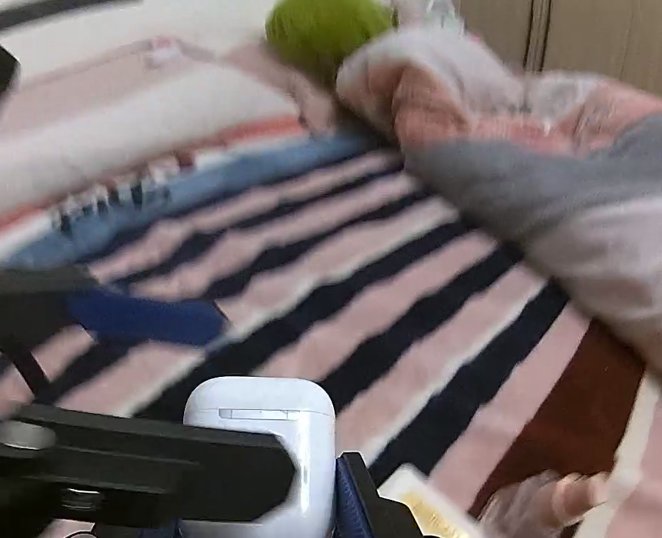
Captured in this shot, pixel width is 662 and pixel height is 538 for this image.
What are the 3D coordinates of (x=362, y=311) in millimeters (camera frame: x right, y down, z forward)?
(26, 34, 359)

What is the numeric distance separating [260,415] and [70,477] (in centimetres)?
5.9

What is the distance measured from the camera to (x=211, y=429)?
7.5 cm

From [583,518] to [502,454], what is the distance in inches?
2.95

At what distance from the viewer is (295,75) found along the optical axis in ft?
2.385

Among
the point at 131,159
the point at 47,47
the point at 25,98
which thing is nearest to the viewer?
the point at 131,159

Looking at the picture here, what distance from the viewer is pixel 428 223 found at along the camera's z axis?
501 millimetres

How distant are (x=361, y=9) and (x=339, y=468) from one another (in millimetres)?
779

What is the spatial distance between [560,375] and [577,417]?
0.142 feet

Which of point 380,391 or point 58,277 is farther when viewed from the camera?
point 380,391

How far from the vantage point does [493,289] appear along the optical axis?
413 mm

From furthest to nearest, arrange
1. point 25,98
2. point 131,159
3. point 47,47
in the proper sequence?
1. point 47,47
2. point 25,98
3. point 131,159

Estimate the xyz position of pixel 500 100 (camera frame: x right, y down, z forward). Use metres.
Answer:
(0.277, -0.276, 0.640)

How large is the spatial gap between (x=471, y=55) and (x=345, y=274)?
17.92 inches

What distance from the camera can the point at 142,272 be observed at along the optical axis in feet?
1.246

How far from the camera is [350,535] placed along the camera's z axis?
0.084m

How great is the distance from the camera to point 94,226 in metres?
0.426

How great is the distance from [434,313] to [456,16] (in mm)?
1854

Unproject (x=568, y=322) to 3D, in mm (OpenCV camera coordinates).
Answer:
(236, 41, 390)

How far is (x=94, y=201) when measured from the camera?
1.511 feet

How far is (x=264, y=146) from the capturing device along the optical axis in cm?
62.2

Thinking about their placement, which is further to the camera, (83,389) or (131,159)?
(131,159)

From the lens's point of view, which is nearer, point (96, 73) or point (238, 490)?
point (238, 490)
